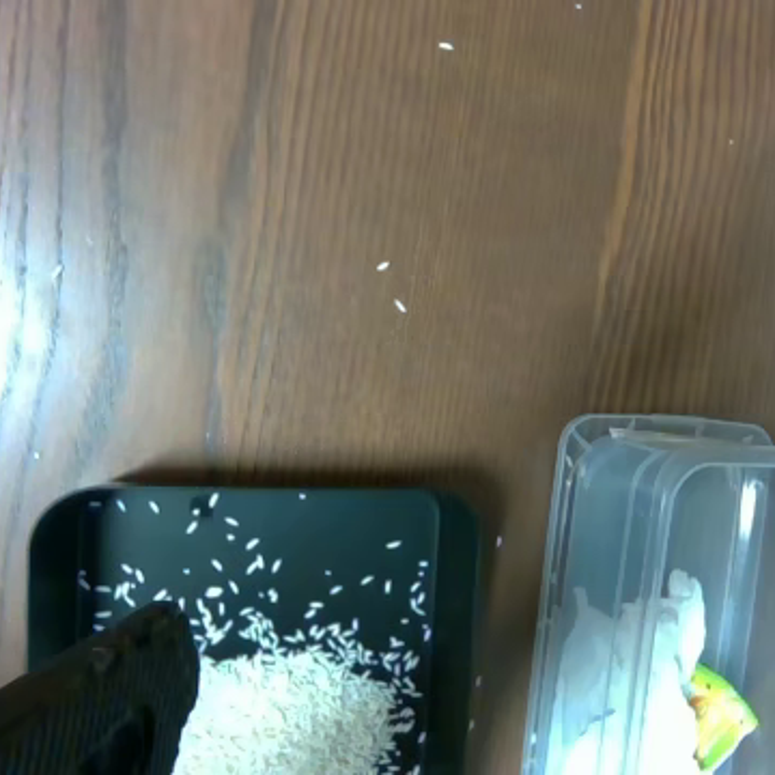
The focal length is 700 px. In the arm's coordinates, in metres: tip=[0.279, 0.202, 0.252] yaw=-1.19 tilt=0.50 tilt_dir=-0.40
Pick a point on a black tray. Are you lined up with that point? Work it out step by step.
Black tray: at (323, 528)
Where the gripper would land: (299, 401)
Gap right in the picture ≈ 0.010 m
Gap up in the picture ≈ -0.063 m
Picture right, in the arm's axes = (cos(yaw), sin(yaw)) = (cos(-1.19), sin(-1.19)) = (0.372, -0.928)
Picture up, in the arm's axes = (-sin(yaw), cos(yaw)) = (0.928, 0.372)
Move = gap right × picture right + gap up × picture up = 0.010 × (0.372, -0.928) + (-0.063) × (0.928, 0.372) = (-0.055, -0.033) m
Target = tip + move = (0.279, 0.202) + (-0.055, -0.033) = (0.224, 0.169) m
Length of the move = √((-0.055)² + (-0.033)²) = 0.064 m
Lined up (within 0.02 m)? 0.064 ≥ 0.02, so no
